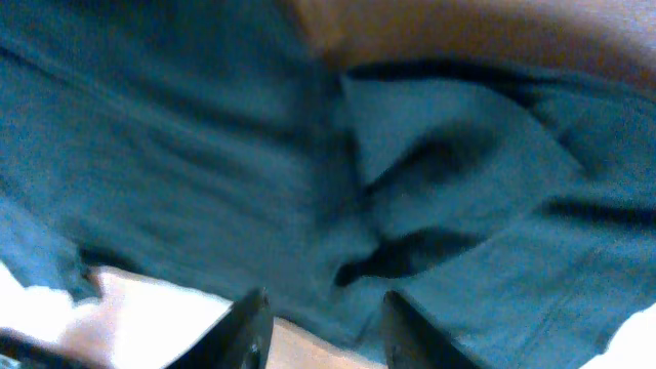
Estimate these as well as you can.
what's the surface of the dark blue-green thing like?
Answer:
It's rumpled, with soft folds and creases.
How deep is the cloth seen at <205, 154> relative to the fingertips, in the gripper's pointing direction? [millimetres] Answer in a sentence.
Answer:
Along where the gripper points, the separation between its tips and the cloth seen at <205, 154> is 107 millimetres.
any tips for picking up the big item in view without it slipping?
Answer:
Pinch a raised fold and lift slowly so it doesn't slip out.
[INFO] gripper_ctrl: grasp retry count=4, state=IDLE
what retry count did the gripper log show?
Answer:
4 retries
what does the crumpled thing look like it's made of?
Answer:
Soft fabric
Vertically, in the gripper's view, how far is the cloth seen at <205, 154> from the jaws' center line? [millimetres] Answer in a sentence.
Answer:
According to the wrist camera, the cloth seen at <205, 154> sits relative to the claw's center line at 8 millimetres up.
